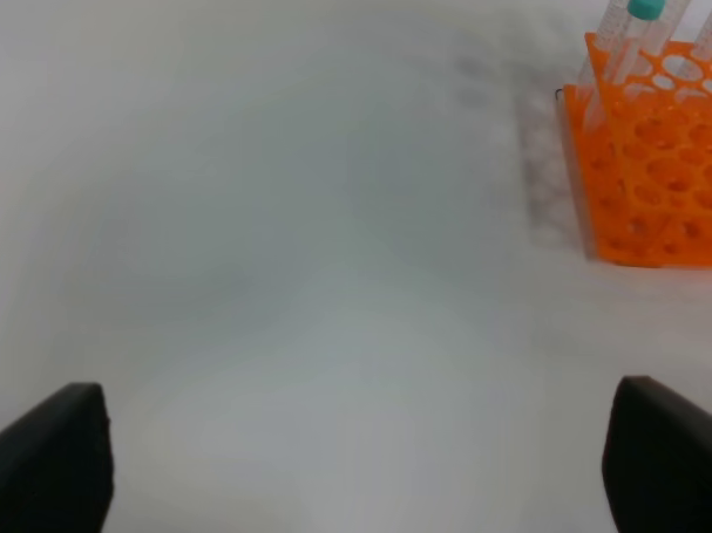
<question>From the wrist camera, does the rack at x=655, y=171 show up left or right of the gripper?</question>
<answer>right</answer>
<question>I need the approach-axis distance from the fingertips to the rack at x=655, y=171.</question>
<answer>320 mm.</answer>
